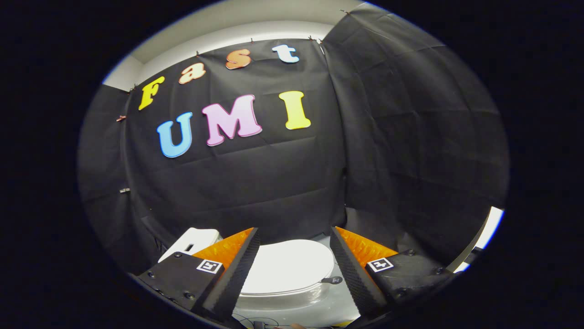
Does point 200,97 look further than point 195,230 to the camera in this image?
Yes

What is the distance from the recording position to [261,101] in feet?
2.768

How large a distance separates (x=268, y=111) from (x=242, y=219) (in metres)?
0.797

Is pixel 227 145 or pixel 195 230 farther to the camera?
pixel 227 145

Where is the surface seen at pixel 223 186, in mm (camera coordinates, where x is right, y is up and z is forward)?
(-435, -110, 814)

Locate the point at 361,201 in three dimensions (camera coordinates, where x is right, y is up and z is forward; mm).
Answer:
(462, -251, 978)

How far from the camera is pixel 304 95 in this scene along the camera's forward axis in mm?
908

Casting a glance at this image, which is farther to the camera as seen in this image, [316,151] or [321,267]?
[316,151]

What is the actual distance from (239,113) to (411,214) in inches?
47.89

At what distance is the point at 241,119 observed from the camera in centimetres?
81.2

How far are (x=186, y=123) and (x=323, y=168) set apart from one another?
980 mm

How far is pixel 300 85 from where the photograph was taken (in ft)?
2.976

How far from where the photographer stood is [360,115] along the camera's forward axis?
2.766 ft

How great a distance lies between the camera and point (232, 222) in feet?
2.805

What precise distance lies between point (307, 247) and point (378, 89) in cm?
101.9

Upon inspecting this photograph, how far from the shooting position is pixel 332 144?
3.186 feet

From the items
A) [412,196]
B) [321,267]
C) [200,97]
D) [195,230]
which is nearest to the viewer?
[321,267]

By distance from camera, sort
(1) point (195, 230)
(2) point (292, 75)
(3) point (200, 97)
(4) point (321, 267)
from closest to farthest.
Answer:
1. (4) point (321, 267)
2. (1) point (195, 230)
3. (3) point (200, 97)
4. (2) point (292, 75)

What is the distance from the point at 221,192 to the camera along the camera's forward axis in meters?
0.816

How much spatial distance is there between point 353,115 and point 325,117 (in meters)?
0.193

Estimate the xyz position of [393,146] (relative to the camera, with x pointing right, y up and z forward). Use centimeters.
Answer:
(53.9, 15.1, 70.1)

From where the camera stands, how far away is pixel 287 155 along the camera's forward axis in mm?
882

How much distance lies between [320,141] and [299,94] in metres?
0.408
